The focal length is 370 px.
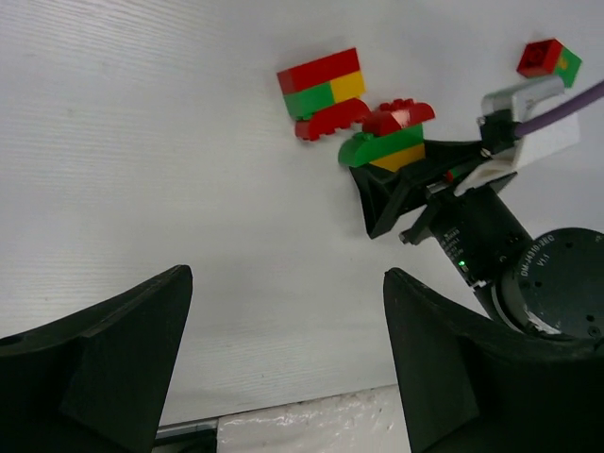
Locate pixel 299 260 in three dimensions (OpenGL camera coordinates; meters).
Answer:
(0.002, -0.028, -0.373)

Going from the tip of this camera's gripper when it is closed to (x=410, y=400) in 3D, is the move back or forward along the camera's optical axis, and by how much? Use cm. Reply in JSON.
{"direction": "back", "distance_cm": 3.9}

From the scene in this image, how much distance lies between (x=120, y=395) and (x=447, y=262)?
427 millimetres

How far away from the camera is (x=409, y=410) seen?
11.2 centimetres

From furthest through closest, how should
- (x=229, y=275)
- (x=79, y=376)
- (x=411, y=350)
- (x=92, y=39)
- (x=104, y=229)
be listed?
(x=229, y=275), (x=104, y=229), (x=92, y=39), (x=411, y=350), (x=79, y=376)

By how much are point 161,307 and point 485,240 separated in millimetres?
221

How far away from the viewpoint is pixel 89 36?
0.260 metres

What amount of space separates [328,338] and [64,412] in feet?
1.185

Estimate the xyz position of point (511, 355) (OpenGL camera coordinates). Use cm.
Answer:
(3.6, -2.1, -6.2)

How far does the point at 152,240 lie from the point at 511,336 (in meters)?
0.290

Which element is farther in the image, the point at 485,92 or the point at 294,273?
the point at 485,92

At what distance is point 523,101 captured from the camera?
0.647 feet

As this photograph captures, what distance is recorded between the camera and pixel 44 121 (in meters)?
0.263

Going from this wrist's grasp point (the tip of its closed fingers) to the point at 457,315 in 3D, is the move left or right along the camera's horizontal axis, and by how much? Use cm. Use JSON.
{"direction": "right", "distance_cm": 4.6}

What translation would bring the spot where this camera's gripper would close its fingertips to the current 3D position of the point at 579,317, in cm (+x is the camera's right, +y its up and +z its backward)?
(14.3, -2.5, -2.8)

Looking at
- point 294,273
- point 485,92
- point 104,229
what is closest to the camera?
point 104,229

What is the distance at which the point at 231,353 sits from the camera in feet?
1.218

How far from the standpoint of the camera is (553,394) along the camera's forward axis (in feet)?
0.164

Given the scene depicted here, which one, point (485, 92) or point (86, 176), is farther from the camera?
point (485, 92)

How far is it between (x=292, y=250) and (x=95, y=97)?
0.209m

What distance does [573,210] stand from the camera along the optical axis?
0.521 meters

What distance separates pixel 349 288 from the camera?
1.331 ft

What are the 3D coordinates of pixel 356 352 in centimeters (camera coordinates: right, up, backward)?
(6.9, -14.1, -43.4)

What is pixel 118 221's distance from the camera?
29.9 centimetres

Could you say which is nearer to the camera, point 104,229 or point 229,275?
point 104,229

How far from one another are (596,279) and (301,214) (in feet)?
0.770

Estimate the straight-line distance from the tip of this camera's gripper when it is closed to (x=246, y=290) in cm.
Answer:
21.8
